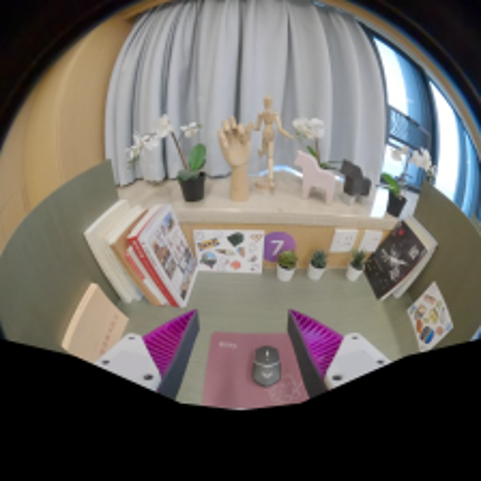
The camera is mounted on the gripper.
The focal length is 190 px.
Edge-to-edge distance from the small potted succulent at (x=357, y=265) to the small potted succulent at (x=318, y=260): 3.0 inches
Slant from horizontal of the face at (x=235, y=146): 83°
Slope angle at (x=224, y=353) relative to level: 0°
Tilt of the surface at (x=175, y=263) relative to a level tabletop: 77°
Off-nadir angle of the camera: 54°
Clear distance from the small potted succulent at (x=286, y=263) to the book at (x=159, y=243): 10.1 inches
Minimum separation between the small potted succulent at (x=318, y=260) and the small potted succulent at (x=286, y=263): 1.7 inches
